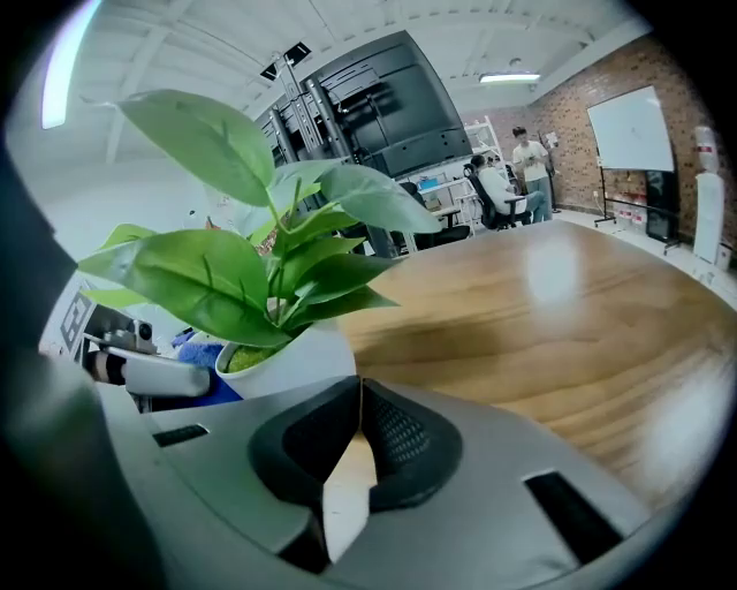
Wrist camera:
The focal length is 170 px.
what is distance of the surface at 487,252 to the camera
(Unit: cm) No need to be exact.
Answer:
Around 28 centimeters.
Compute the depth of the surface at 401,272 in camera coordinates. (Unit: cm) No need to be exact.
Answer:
Around 36 centimeters.
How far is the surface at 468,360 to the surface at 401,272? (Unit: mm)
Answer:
Around 256 millimeters.
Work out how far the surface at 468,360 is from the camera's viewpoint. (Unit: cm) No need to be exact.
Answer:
Around 13 centimeters.
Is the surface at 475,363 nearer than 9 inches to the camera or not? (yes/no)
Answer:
Yes.
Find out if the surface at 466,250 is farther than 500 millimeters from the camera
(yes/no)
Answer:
No.
